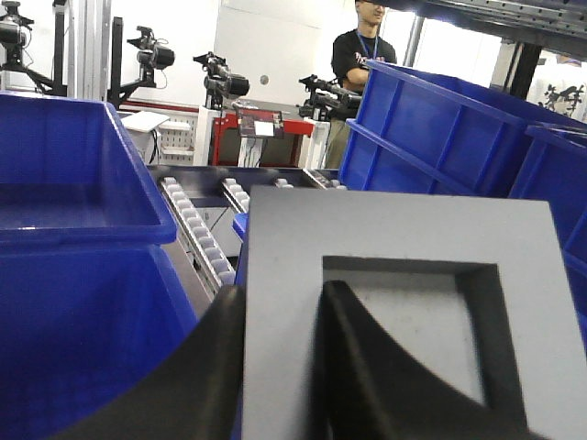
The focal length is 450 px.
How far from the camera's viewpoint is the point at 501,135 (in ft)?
2.557

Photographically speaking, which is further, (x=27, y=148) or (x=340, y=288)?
(x=27, y=148)

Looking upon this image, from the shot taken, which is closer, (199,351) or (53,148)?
(199,351)

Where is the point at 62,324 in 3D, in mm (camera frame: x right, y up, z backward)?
(-228, -129, -472)

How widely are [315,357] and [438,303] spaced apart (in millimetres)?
44

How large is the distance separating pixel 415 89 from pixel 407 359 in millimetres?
893

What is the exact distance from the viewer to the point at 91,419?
0.062m

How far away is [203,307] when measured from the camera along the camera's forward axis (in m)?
0.566

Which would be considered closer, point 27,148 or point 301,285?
point 301,285

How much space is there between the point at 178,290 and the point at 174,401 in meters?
0.373

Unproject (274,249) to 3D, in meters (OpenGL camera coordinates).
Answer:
(-0.002, -0.014, -0.122)

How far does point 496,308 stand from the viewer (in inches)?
5.04

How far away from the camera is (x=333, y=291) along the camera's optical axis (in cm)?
11.4

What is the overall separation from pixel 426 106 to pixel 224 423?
2.910ft

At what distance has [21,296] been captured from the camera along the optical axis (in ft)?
1.435

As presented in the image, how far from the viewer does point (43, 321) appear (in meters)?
0.461

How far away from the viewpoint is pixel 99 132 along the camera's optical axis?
0.865m
